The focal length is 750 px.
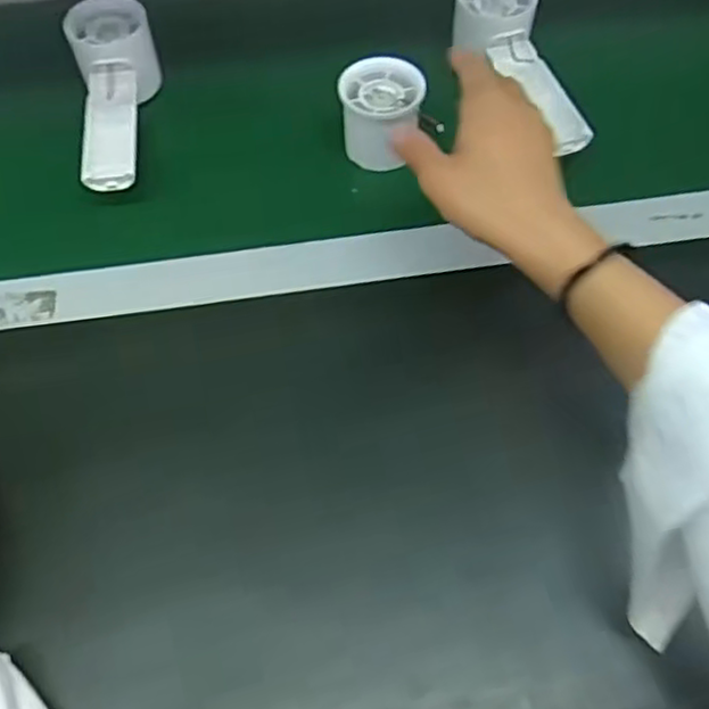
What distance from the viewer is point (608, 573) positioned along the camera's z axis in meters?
0.401

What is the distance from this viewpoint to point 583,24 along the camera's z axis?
931 mm

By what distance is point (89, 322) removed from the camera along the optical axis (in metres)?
0.480

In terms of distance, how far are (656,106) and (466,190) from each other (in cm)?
60.5

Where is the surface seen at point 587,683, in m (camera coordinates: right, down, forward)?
(0.117, 0.165, 0.366)

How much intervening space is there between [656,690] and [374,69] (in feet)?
1.375

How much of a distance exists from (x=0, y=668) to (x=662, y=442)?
32.2 cm

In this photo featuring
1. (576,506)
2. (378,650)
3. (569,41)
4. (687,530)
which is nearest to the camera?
(687,530)

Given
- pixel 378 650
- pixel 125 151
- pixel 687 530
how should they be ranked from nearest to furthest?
1. pixel 687 530
2. pixel 378 650
3. pixel 125 151

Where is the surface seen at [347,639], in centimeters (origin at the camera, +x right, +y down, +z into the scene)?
(-0.4, 14.9, 38.3)

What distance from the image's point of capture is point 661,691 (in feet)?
1.212

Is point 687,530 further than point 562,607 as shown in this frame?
No

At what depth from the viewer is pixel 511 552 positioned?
41.6 centimetres

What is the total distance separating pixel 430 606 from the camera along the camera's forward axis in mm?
394

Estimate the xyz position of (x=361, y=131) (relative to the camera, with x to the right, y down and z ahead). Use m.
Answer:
(0.005, -0.152, 0.531)

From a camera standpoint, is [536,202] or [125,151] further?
[125,151]

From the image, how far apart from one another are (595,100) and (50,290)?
2.439ft

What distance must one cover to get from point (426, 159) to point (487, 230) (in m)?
0.055

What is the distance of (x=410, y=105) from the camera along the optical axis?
1.688 feet

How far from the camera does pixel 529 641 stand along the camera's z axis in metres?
0.379

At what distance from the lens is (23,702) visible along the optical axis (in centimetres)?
33.2

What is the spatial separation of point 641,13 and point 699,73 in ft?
0.329
